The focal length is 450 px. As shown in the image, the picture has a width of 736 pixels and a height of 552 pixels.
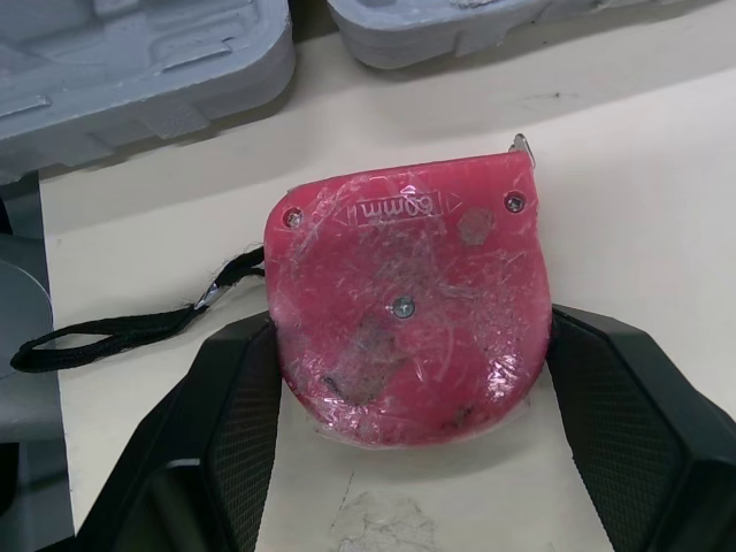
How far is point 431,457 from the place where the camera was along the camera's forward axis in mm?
98

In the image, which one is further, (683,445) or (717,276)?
(717,276)

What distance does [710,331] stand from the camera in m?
0.100

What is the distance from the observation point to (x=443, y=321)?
88mm

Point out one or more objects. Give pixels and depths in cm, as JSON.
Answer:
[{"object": "red tape measure", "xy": [403, 311], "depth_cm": 8.9}]

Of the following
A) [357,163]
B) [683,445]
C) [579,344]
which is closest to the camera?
[683,445]

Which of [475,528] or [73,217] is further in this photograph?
[73,217]

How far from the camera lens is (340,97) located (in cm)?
11.7

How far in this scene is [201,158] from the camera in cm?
11.7

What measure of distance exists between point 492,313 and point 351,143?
57 mm

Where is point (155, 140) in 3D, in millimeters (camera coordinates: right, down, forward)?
(-57, -36, 119)

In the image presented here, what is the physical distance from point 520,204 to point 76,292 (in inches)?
4.19

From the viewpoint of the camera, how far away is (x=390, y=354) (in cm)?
8.8

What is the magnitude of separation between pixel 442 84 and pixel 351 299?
6.4 centimetres

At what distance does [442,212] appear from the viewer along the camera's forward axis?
9.1 centimetres

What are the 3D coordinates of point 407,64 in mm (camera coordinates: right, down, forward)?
(9, -52, 112)

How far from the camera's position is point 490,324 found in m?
0.088

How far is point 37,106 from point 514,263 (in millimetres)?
107
